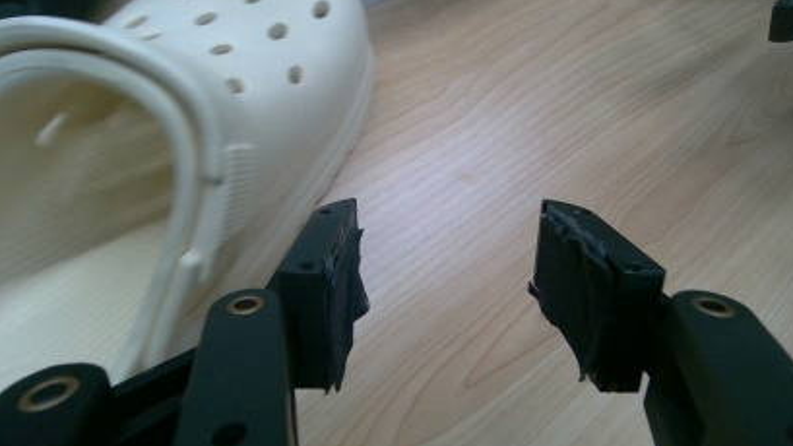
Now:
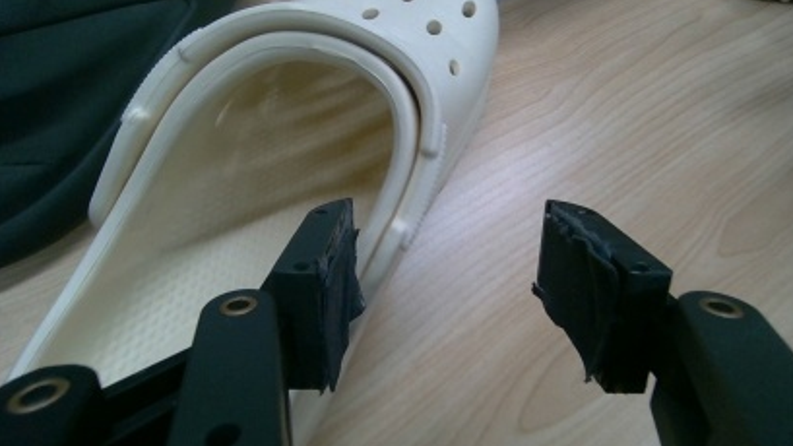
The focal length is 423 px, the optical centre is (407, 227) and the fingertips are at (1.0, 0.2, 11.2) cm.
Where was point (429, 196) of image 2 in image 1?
[226, 223]
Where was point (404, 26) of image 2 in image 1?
[239, 31]
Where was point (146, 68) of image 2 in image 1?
out of view
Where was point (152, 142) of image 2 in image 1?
out of view
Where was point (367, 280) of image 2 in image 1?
[162, 320]
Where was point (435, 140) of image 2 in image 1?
[214, 167]
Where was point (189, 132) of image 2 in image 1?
out of view
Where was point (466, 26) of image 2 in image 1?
[317, 28]
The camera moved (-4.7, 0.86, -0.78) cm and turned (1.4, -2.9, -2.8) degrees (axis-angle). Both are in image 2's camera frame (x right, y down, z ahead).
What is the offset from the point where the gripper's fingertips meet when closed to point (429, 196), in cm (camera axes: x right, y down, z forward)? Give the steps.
Match in image 1: (226, 223)
Lens distortion: small
With the camera's turn undone = (226, 223) rotated by (-1.4, 2.9, 2.8) degrees = (251, 225)
Disparity in x = 251 - 429 = -178 px
Pixels from centre = 251 - 407 = -156 px
Depth = (focal length · move right - pixels from centre · move ahead) / disparity = (423 · (-4.7) - (-156) · (-0.78)) / (-178) = (-1988.1 - 121.68) / (-178) = -2109.78 / (-178) = 11.9 cm
Right of the camera = (x - centre x) · depth / focal length = (429 - 407) · 11.9 / 423 = 0.6 cm
Down from the camera = (y - centre y) · depth / focal length = (196 - 227) · 11.9 / 423 = -0.9 cm
From the fingertips = (right, down, depth) - fingertips = (0.6, -0.9, 11.9) - (1.0, 0.2, 11.2) = (-0.4, -1.1, 0.7) cm
Between the fingers? maybe
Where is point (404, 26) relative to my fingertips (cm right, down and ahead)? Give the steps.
Match in image 1: (239, 31)
Lens distortion: small
With the camera's turn undone = (239, 31) rotated by (-1.4, 2.9, 2.8) degrees = (274, 40)
Disparity in x = 274 - 404 = -130 px
Pixels from centre = 274 - 407 = -133 px
Depth = (focal length · move right - pixels from centre · move ahead) / disparity = (423 · (-4.7) - (-133) · (-0.78)) / (-130) = (-1988.1 - 103.74) / (-130) = -2091.84 / (-130) = 16.1 cm
Right of the camera = (x - centre x) · depth / focal length = (404 - 407) · 16.1 / 423 = -0.1 cm
Down from the camera = (y - centre y) · depth / focal length = (26 - 227) · 16.1 / 423 = -7.7 cm
From the fingertips = (right, down, depth) - fingertips = (-0.1, -7.7, 16.1) - (1.0, 0.2, 11.2) = (-1.1, -7.9, 4.9) cm
Between the fingers? no
